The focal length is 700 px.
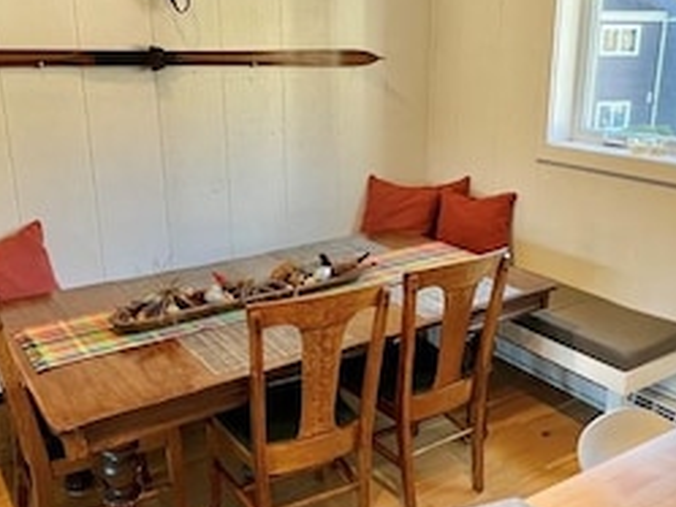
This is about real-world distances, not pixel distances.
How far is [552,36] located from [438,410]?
164 centimetres

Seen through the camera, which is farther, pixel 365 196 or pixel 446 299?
pixel 365 196

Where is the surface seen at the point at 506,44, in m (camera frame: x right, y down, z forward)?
(0.77, -0.94, 3.09)

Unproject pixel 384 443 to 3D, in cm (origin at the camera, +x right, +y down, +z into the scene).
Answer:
(17, 68, 247)

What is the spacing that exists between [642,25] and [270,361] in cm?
197

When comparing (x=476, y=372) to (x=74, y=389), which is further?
(x=476, y=372)

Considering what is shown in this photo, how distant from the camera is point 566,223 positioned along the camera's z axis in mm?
2927

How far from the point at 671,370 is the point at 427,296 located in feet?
3.17

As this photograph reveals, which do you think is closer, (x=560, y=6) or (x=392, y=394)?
(x=392, y=394)

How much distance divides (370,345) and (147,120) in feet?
4.93

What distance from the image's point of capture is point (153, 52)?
2.76 m

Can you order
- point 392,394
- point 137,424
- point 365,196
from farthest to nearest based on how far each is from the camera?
1. point 365,196
2. point 392,394
3. point 137,424

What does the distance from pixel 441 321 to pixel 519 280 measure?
62cm

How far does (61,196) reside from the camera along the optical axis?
2782 mm

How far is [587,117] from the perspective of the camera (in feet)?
9.59

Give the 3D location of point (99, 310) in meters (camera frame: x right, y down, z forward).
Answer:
(-0.81, 0.20, 2.44)

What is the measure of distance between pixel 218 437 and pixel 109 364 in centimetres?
43

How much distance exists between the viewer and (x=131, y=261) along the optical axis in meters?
2.98

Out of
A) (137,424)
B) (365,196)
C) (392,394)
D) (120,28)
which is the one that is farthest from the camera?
(365,196)

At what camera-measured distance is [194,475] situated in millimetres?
2601

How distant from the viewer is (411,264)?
2.73 metres

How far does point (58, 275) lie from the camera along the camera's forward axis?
2847mm

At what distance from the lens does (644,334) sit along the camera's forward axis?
2.45m
